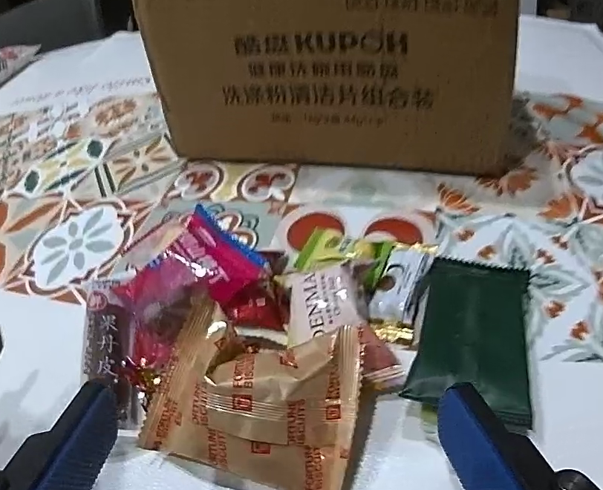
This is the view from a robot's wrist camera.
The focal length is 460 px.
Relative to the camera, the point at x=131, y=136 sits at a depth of 39 centimeters.
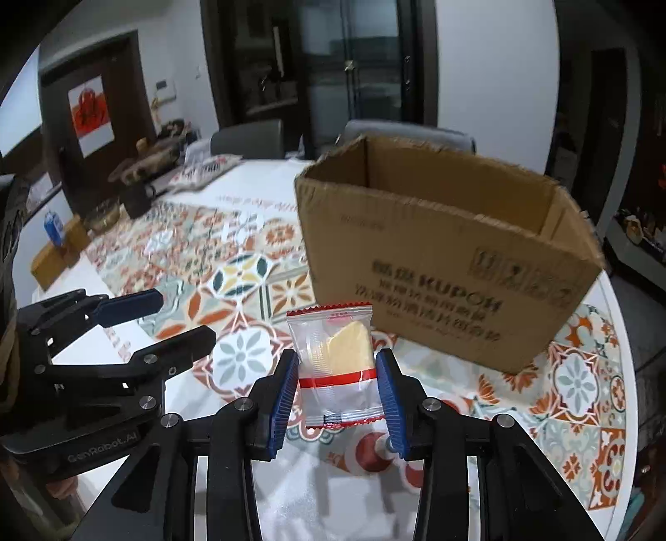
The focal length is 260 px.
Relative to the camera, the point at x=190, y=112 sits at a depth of 152 centimeters.
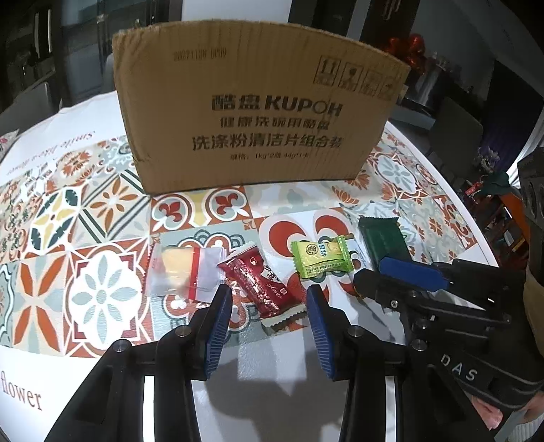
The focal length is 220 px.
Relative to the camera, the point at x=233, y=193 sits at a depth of 21 centimeters.
